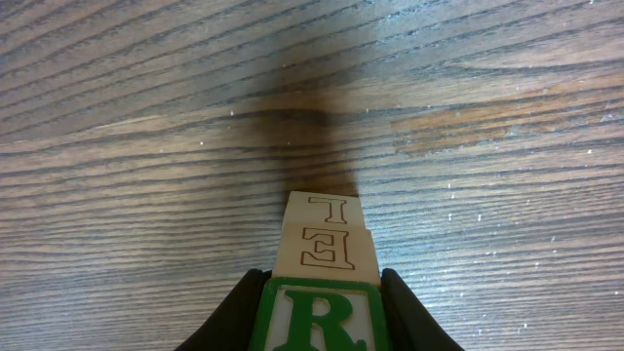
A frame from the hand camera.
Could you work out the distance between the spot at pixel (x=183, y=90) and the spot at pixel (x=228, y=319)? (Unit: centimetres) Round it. 10 cm
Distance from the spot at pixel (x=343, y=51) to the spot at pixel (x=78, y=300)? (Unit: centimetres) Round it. 19 cm
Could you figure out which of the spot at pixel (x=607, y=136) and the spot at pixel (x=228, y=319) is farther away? The spot at pixel (x=607, y=136)
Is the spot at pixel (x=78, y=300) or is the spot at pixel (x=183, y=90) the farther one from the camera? The spot at pixel (x=78, y=300)
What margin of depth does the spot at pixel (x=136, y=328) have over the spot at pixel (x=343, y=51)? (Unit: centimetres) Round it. 6 cm
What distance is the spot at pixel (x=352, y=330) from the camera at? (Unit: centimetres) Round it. 7 cm
